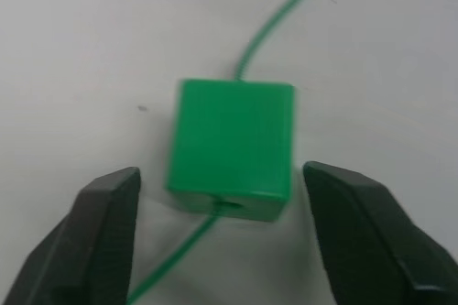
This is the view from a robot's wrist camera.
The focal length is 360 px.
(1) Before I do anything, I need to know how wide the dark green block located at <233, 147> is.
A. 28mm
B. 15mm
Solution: A
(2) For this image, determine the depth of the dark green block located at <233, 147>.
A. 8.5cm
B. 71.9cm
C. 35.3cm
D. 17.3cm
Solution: A
